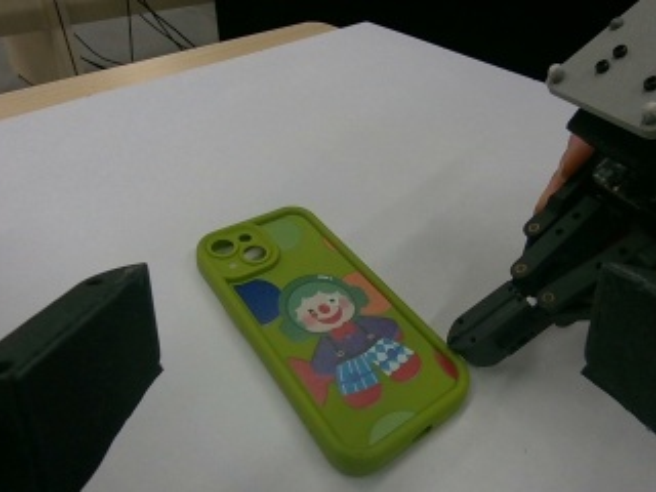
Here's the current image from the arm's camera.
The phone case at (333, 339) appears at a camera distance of 211 millimeters.
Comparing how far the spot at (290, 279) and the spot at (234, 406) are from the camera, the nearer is the spot at (234, 406).
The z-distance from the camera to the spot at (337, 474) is 176 millimeters.
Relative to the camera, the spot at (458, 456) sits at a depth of 185 millimeters.
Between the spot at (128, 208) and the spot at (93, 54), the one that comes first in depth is the spot at (128, 208).
